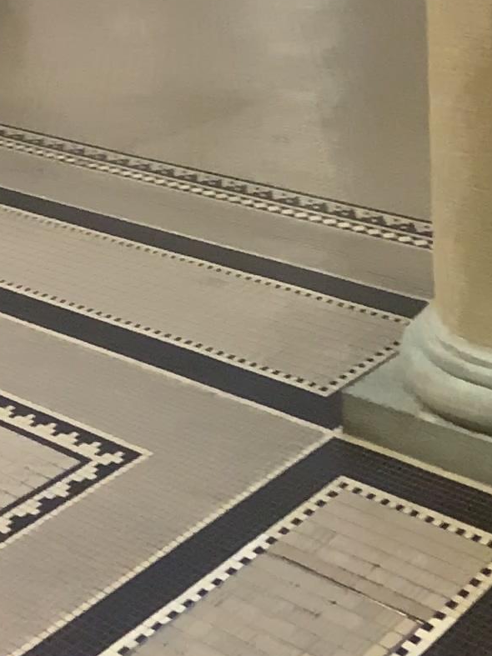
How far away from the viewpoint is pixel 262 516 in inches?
111

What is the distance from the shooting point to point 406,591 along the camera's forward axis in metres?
2.55

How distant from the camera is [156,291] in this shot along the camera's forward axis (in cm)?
394

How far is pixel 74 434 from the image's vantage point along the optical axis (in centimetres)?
322

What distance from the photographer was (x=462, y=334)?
112 inches

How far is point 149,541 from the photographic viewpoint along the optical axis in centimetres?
279

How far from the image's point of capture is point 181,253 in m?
4.18

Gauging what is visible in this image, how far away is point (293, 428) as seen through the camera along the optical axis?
10.3ft
